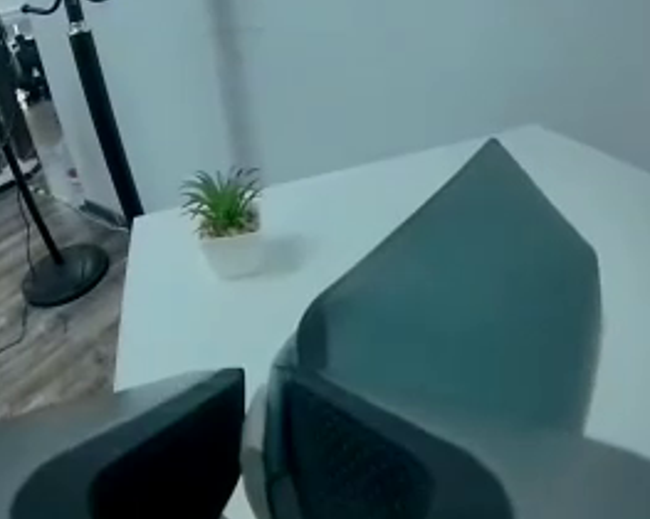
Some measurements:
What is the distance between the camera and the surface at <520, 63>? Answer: Roughly 56.3 cm.
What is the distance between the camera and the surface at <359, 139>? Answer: Roughly 79.9 cm.
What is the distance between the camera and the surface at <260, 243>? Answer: Roughly 28.5 cm.
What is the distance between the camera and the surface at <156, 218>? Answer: Roughly 38.1 cm.
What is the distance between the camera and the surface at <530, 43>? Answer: Roughly 53.5 cm.
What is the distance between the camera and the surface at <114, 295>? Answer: Roughly 145.8 cm.
